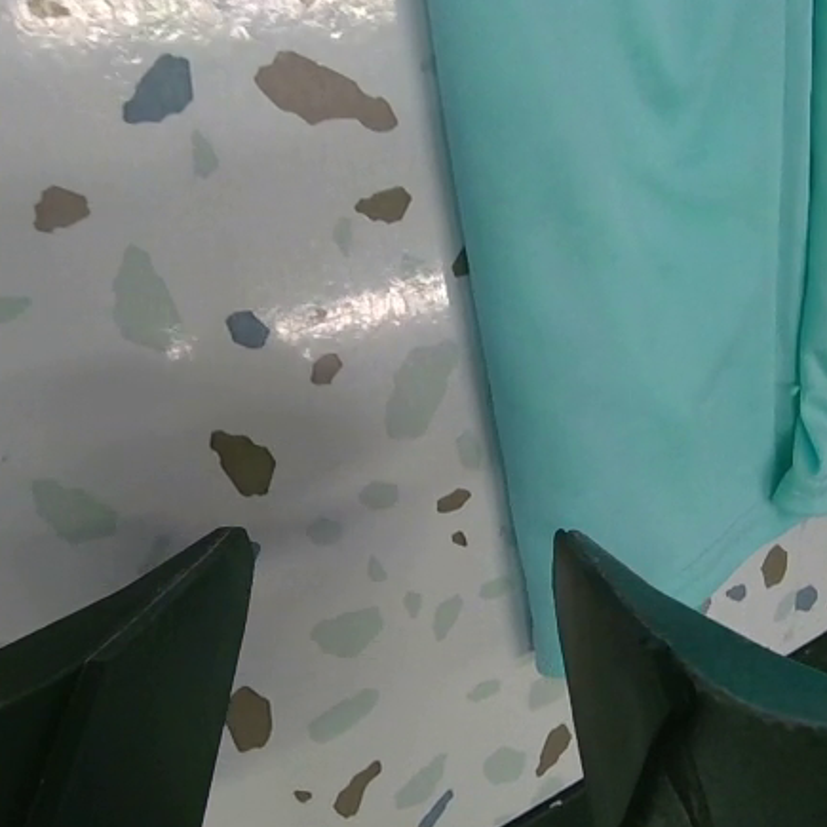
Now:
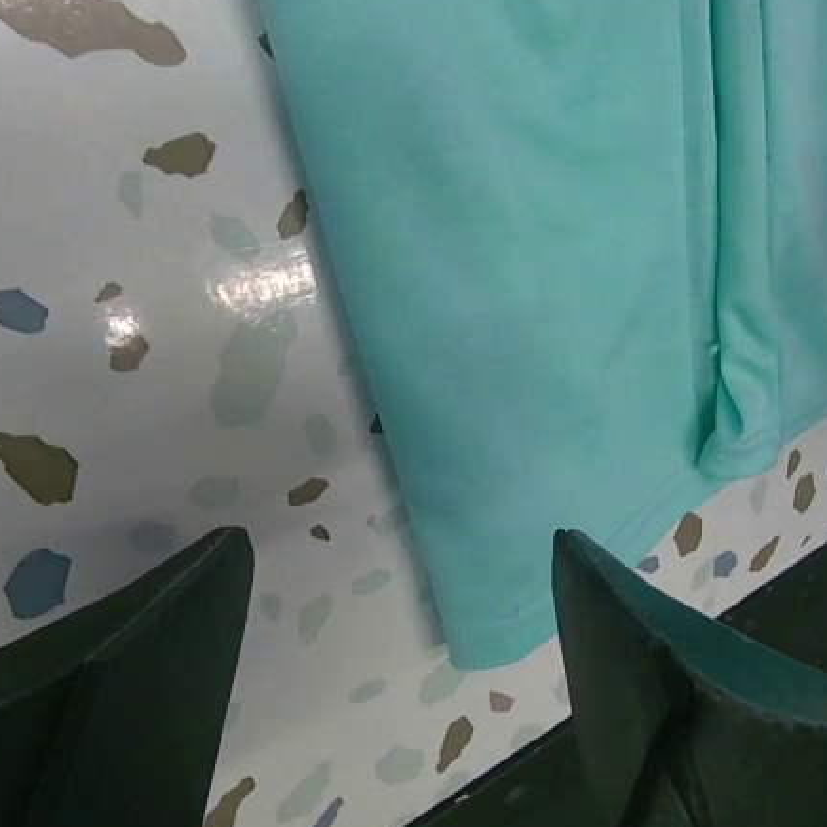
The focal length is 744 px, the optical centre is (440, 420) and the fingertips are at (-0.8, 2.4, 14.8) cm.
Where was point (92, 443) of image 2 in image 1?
[288, 446]
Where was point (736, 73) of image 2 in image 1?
out of view
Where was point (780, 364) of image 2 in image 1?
out of view
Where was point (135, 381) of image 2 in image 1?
[328, 393]
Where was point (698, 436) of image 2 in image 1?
[775, 472]
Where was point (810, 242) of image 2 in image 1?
out of view
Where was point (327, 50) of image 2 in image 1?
[487, 109]
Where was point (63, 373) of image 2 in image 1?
[274, 384]
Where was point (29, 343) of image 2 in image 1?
[252, 356]
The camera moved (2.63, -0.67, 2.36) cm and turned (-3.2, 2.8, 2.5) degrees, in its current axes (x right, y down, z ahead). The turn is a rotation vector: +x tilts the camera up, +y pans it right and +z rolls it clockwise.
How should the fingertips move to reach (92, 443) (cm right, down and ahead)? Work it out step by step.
In image 1: (288, 446)
Lens distortion: small
Without the rotation = (288, 446) rotated by (3.2, -2.8, -2.5) degrees = (250, 412)
Shift in x = 250 - 92 = 158 px
Pixels from centre = 250 - 440 = -190 px
Depth = (focal length * move right - pixels from centre * move ahead) / shift = (744 * 2.63 - (-190) * 2.36) / 158 = (1956.72 - (-448.4)) / 158 = 2405.12 / 158 = 15.2 cm
Right of the camera = (x - centre x) * depth / focal length = (92 - 440) * 15.2 / 744 = -7.1 cm
Down from the camera = (y - centre y) * depth / focal length = (443 - 420) * 15.2 / 744 = 0.5 cm
From the fingertips = (right, down, depth) - fingertips = (-7.1, 0.5, 15.2) - (-0.8, 2.4, 14.8) = (-6.3, -1.9, 0.4) cm
Between the fingers? no
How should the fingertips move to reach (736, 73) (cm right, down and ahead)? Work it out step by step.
In image 1: out of view, so can't triangulate
Estimated depth: about 20.7 cm
Right of the camera: about 8.4 cm
Down from the camera: about -9.8 cm
From the fingertips = (right, down, depth) - fingertips = (8.4, -9.8, 20.7) - (-0.8, 2.4, 14.8) = (9.2, -12.2, 5.9) cm
Between the fingers? no
